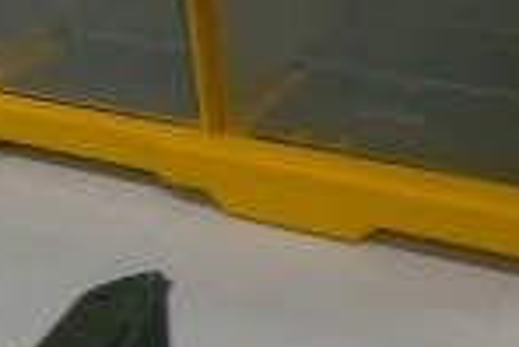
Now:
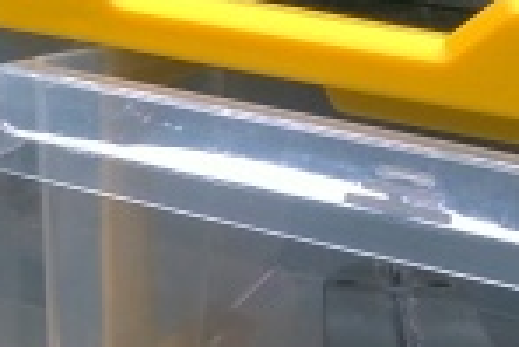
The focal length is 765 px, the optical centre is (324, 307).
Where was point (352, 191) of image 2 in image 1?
moved
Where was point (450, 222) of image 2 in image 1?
moved
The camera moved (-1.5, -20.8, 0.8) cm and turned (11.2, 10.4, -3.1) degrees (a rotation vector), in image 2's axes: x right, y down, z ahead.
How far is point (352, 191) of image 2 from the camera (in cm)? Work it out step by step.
Match in image 1: it moved, so can't triangulate
Estimated depth ~ 8.8 cm
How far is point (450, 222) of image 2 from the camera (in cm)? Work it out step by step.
Match in image 1: it moved, so can't triangulate
Estimated depth ~ 8.6 cm
